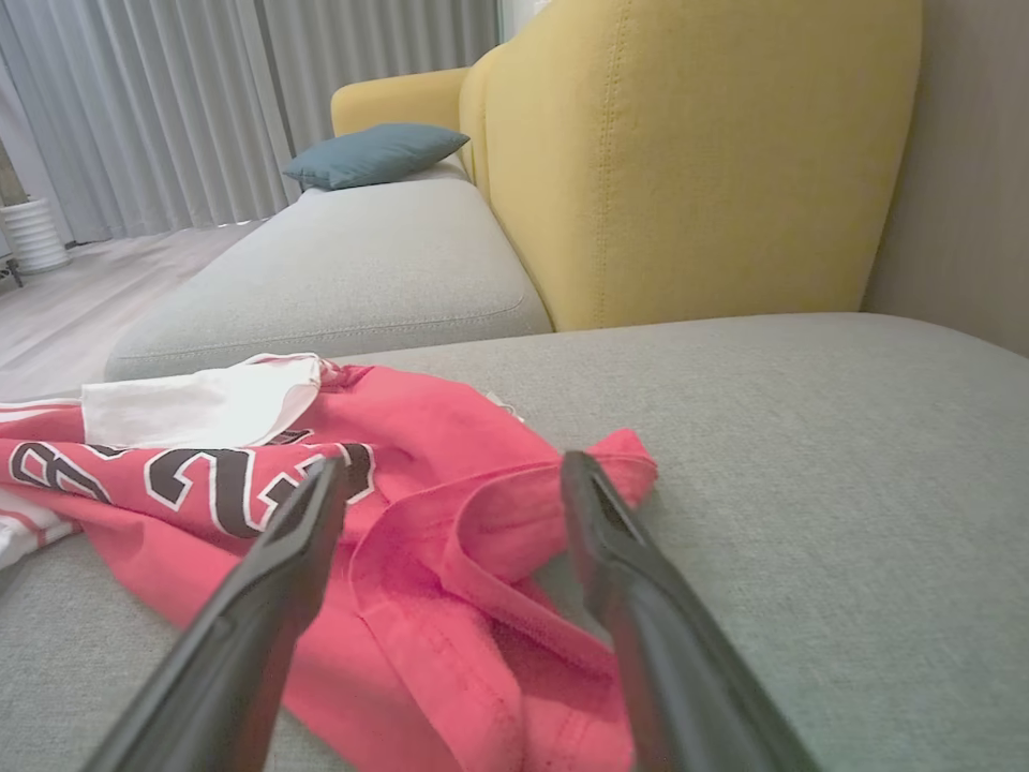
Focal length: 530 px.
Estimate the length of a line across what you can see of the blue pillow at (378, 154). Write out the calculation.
True span ≈ 54.0 cm
Opposite edges: (295, 179), (457, 132)
Apparent span = √((457 − 295)² + (179 − 132)²) = 169 px
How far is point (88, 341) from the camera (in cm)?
174.0
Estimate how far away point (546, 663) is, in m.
0.162
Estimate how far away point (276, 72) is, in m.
3.130
